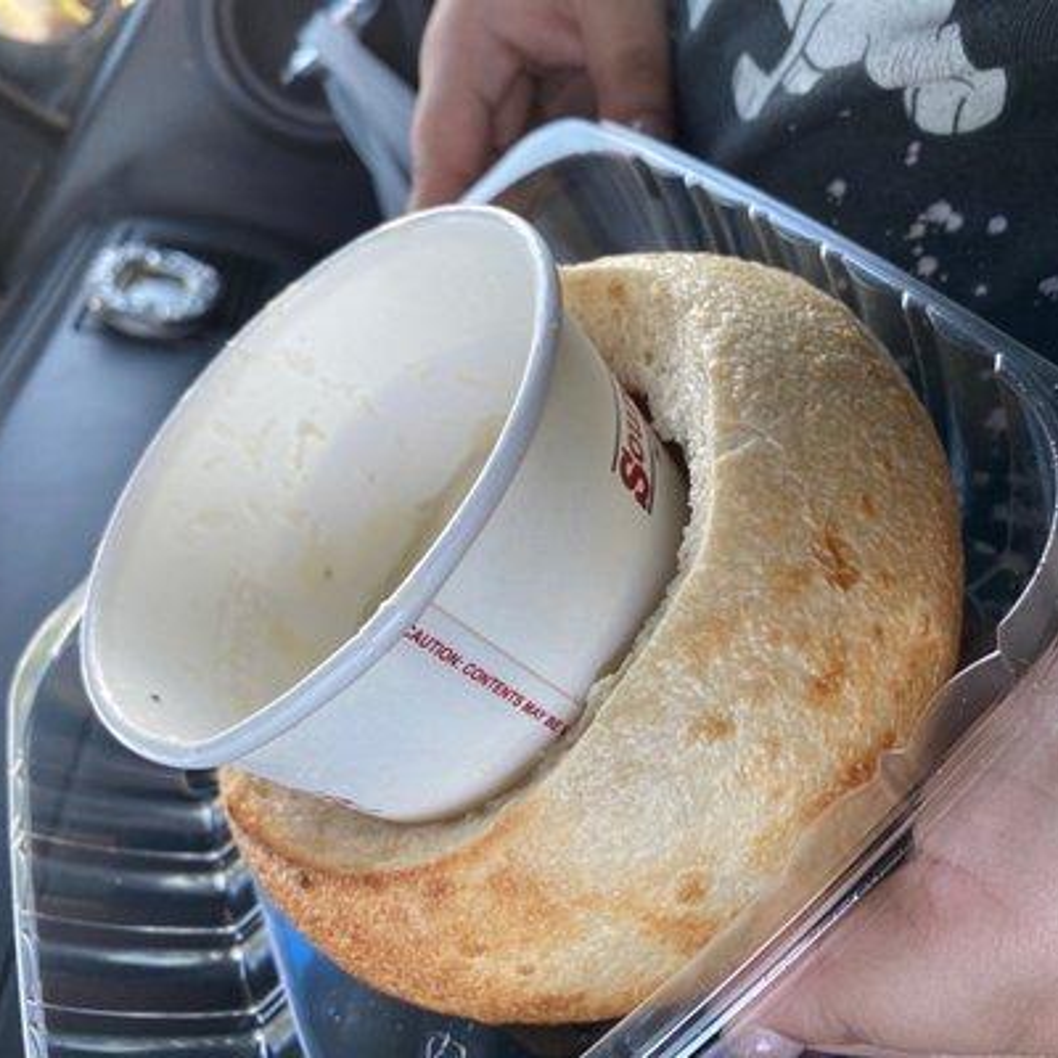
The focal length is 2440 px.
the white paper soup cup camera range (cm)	44
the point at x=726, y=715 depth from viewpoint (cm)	39
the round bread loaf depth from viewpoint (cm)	39
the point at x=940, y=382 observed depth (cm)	47
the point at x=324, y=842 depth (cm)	42
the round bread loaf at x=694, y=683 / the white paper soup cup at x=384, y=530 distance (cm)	8
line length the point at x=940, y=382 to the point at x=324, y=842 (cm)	15
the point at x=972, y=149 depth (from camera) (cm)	49
